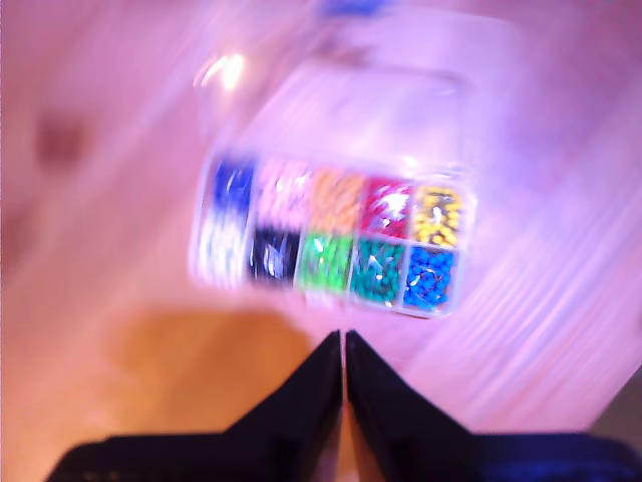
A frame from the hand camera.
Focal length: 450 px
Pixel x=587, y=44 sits 0.226 meters from the camera.
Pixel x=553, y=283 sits 0.223 meters from the camera.
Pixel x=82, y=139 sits 0.229 meters from the camera.
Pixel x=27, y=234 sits 0.227 meters from the camera.
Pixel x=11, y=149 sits 0.230 meters from the camera.
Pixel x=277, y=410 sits 0.088 meters from the camera.
